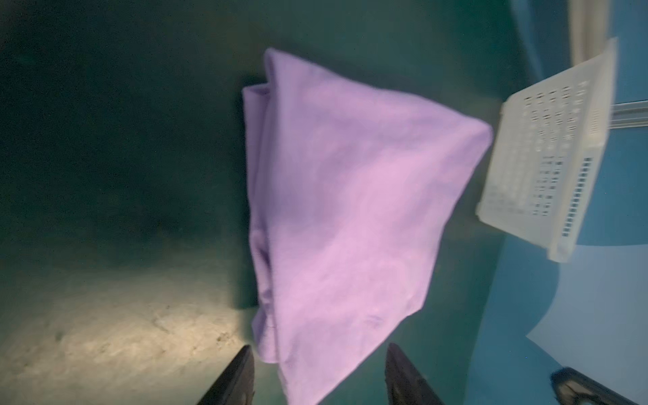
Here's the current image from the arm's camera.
Suppose the white perforated basket @ column 552, row 134 gets bumped leftward in the photo. Does that move it toward the centre? Answer: yes
Could the gripper sweep through the whole right half of the photo and hit the part of the white perforated basket @ column 552, row 134? Answer: yes
